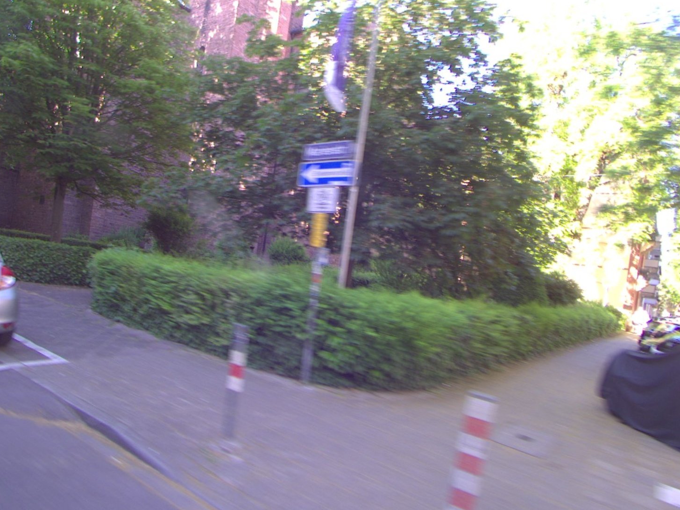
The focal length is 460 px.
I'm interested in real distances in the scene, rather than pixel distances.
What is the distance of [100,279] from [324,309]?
514 cm

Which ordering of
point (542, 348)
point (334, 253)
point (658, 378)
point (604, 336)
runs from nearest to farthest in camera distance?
point (658, 378) < point (334, 253) < point (542, 348) < point (604, 336)

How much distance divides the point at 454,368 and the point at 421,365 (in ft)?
4.81

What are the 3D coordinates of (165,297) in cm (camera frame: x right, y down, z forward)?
(-273, 64, 705)

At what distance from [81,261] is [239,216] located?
493 centimetres

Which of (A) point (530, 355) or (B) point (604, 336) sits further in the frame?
(B) point (604, 336)

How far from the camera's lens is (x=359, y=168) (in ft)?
18.2

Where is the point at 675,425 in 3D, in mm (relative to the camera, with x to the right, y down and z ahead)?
(4093, 2016, 5787)

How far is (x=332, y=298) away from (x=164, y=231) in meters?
14.0

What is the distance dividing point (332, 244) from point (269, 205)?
197cm

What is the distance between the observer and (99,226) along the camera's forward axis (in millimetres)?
24499

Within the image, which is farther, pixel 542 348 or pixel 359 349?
pixel 542 348

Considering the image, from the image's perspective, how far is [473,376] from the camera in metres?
7.93

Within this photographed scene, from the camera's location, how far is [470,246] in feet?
36.9

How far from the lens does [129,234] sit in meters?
24.1

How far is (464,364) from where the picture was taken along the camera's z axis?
7.74 metres

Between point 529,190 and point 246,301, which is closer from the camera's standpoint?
point 246,301

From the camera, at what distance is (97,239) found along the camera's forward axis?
2444 cm

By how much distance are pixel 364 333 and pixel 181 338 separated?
3047 millimetres

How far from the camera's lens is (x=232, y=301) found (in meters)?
6.35

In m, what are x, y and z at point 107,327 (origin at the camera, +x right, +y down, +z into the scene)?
(-4.01, 1.19, 7.71)

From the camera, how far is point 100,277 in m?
8.35

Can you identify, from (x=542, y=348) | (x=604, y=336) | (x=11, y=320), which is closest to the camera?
(x=11, y=320)
